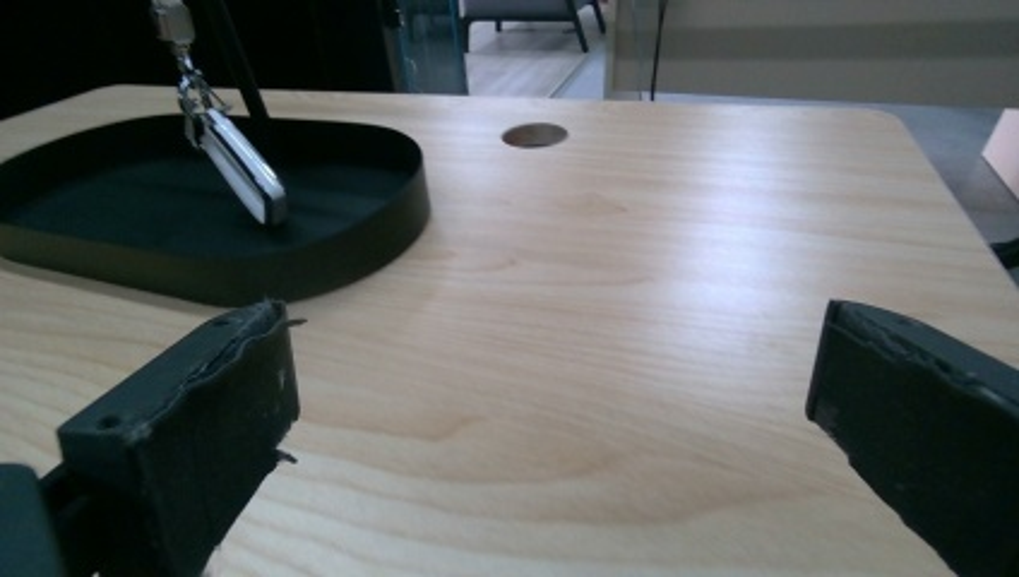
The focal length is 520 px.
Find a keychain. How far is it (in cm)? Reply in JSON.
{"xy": [215, 135], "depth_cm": 28.6}
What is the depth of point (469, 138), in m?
0.391
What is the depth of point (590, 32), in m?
3.341
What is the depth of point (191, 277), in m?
0.240
